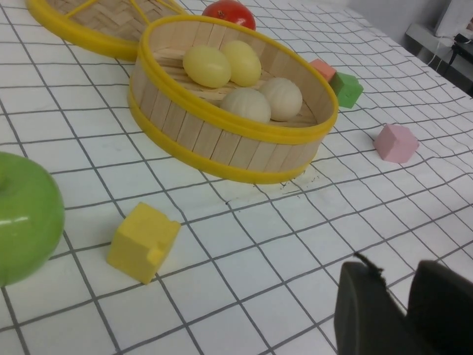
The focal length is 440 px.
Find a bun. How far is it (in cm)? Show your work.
Pixel: (207, 66)
Edges: (182, 60), (231, 72)
Span in pixels = sqrt((231 - 182)^2 + (72 - 60)^2) = 50 px
True span: about 5.2 cm
Distance from the camera = focal length * true span / span in pixels = 440 * 5.2 / 50 = 45.8 cm
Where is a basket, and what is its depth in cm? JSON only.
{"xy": [217, 140], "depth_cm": 40.1}
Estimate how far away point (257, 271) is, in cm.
35.3
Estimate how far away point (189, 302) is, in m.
0.310
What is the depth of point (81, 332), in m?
0.270
